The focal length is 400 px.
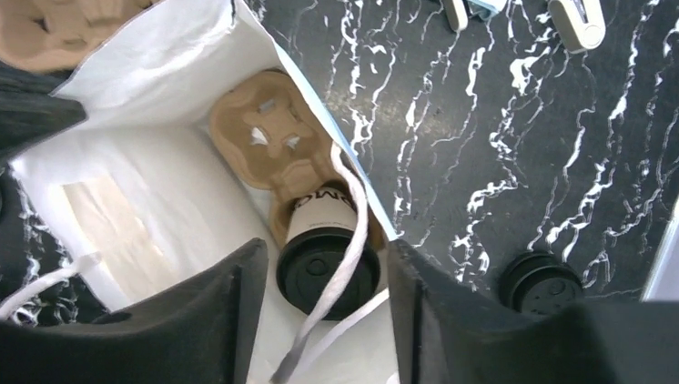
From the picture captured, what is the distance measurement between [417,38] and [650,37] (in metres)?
0.265

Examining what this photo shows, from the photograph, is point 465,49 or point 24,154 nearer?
point 24,154

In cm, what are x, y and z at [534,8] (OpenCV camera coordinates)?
(21.2, -19.9, 42.5)

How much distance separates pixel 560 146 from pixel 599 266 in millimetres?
161

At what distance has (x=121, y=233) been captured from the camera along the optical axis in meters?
0.197

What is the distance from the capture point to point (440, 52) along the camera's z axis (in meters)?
0.428

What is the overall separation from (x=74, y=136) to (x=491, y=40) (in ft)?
1.321

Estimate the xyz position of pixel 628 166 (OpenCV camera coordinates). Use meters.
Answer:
(0.342, -0.030, 0.458)

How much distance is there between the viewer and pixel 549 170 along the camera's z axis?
1.490ft

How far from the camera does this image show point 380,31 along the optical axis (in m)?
0.422

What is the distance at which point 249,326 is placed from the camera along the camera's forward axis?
118mm

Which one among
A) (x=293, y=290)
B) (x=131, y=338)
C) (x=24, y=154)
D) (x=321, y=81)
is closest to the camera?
(x=131, y=338)

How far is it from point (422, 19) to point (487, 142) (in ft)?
0.499

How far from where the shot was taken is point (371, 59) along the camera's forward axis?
426 millimetres

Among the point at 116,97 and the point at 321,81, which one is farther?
the point at 321,81

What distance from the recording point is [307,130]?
0.390 metres

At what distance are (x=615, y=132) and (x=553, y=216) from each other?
0.119 meters

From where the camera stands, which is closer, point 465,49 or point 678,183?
point 465,49

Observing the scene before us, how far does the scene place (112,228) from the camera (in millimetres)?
193

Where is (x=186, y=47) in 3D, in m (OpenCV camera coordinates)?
(-0.072, -0.067, 0.186)

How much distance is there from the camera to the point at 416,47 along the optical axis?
426 millimetres

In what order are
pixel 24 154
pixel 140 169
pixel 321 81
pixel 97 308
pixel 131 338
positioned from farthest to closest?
pixel 97 308
pixel 321 81
pixel 140 169
pixel 24 154
pixel 131 338

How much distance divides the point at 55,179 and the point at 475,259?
0.419 m
